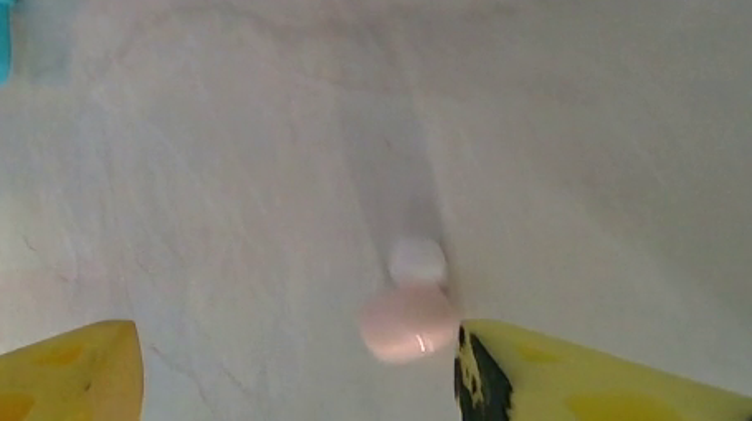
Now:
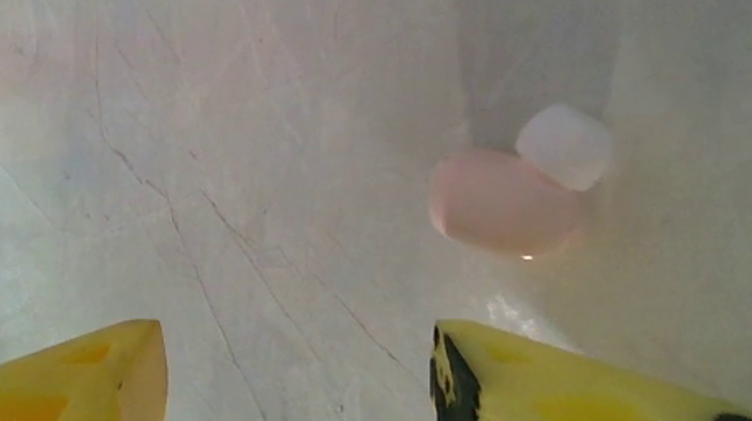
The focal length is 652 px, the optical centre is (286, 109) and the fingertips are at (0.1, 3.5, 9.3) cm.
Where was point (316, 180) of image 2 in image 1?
[294, 339]
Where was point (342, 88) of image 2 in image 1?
[296, 265]
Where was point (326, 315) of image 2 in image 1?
out of view
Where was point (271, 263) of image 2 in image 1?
[279, 413]
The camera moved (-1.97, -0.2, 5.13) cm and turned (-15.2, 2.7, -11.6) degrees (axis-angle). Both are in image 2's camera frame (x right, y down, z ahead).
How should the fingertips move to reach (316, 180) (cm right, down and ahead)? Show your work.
Match in image 1: (294, 339)
Lens distortion: small
With the camera's turn undone = (294, 339) rotated by (15.2, -2.7, 11.6) degrees = (237, 153)
Parallax in x = 237 - 316 = -79 px
Pixels from centre = 237 - 286 = -49 px
Depth = (focal length * move right - pixels from centre * move ahead) / parallax = (652 * (-1.97) - (-49) * 5.13) / (-79) = (-1284.44 - (-251.37)) / (-79) = -1033.07 / (-79) = 13.1 cm
Right of the camera = (x - centre x) * depth / focal length = (316 - 286) * 13.1 / 652 = 0.6 cm
Down from the camera = (y - centre y) * depth / focal length = (180 - 109) * 13.1 / 652 = 1.4 cm
Offset = (right, down, depth) - fingertips = (0.6, 1.4, 13.1) - (0.1, 3.5, 9.3) = (0.5, -2.1, 3.8) cm
Between the fingers? no
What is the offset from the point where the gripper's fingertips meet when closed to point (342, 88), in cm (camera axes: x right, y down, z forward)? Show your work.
Match in image 1: (296, 265)
Lens distortion: small
With the camera's turn undone = (296, 265) rotated by (15.2, -2.7, 11.6) degrees = (252, 86)
Parallax in x = 252 - 342 = -90 px
Pixels from centre = 252 - 286 = -34 px
Depth = (focal length * move right - pixels from centre * move ahead) / parallax = (652 * (-1.97) - (-34) * 5.13) / (-90) = (-1284.44 - (-174.42)) / (-90) = -1110.02 / (-90) = 12.3 cm
Right of the camera = (x - centre x) * depth / focal length = (342 - 286) * 12.3 / 652 = 1.1 cm
Down from the camera = (y - centre y) * depth / focal length = (88 - 109) * 12.3 / 652 = -0.4 cm
Offset = (right, down, depth) - fingertips = (1.1, -0.4, 12.3) - (0.1, 3.5, 9.3) = (1.0, -3.9, 3.0) cm
Between the fingers? no
